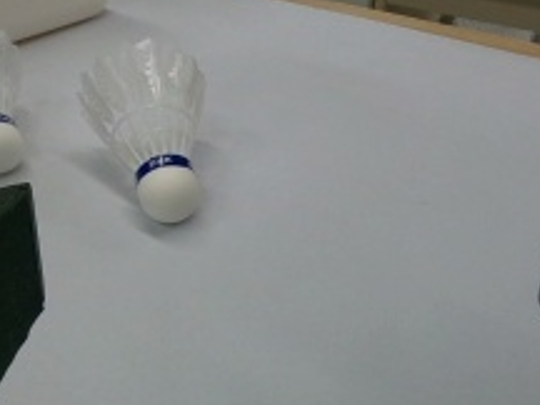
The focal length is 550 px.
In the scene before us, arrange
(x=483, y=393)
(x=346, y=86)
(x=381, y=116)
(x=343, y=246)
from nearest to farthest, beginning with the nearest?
(x=483, y=393), (x=343, y=246), (x=381, y=116), (x=346, y=86)

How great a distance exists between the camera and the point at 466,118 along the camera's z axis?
31.7cm

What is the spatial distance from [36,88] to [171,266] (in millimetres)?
192

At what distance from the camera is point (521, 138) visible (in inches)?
11.81

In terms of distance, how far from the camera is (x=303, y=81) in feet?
1.164

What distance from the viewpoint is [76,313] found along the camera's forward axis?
0.622ft

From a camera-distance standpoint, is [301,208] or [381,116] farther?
[381,116]

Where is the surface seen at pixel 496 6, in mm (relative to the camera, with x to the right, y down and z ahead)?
(569, -496, 1368)

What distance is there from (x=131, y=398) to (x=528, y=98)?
29.5 cm

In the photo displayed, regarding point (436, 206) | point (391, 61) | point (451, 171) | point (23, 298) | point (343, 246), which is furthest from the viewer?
point (391, 61)

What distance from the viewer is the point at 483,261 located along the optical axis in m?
0.219

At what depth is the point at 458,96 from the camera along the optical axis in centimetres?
34.1

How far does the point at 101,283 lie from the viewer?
202 millimetres

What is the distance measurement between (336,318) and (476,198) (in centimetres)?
10.2

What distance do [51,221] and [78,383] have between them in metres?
0.086

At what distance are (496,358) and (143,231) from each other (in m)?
0.139

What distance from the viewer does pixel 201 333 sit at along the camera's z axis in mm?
185

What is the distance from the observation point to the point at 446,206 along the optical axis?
0.248 meters

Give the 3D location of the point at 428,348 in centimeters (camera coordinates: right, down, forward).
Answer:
(5.2, 4.8, 18.4)

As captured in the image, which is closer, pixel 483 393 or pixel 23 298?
pixel 23 298

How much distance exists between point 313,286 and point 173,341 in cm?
5.5

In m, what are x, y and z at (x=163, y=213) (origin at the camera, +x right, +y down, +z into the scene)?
(-0.044, 0.004, 0.221)

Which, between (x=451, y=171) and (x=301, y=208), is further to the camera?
(x=451, y=171)
